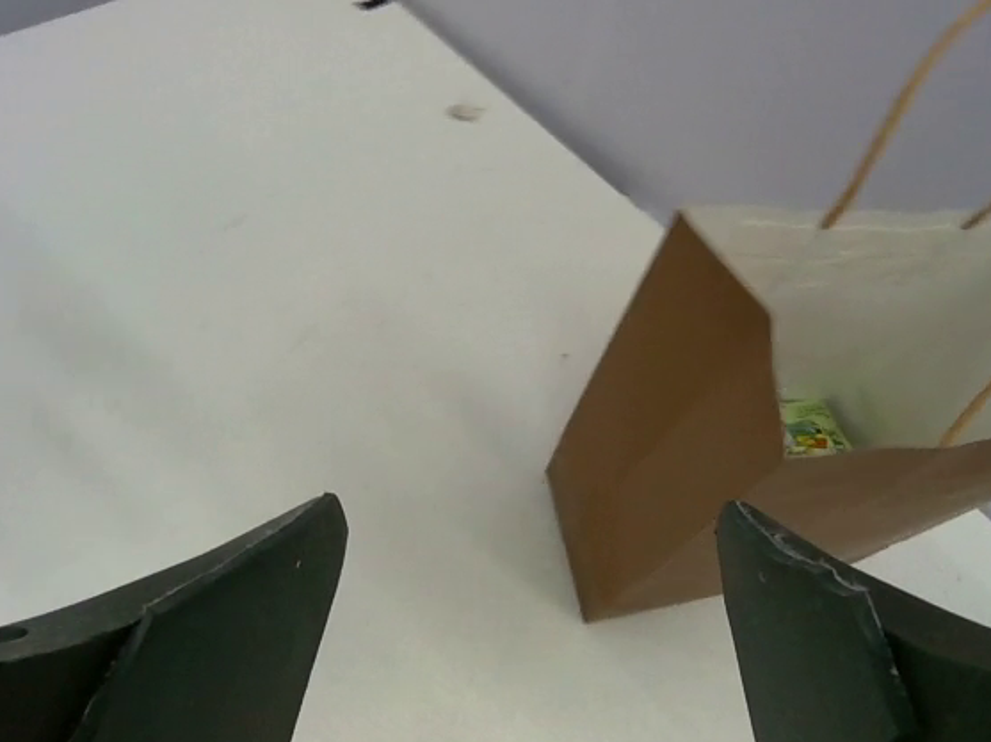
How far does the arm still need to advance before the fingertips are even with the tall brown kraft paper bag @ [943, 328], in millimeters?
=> 210 mm
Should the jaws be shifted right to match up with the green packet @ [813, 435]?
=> yes
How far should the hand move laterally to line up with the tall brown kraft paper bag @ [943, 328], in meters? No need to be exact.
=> 0.22 m right
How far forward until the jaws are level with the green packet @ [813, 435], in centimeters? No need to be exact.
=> 21 cm
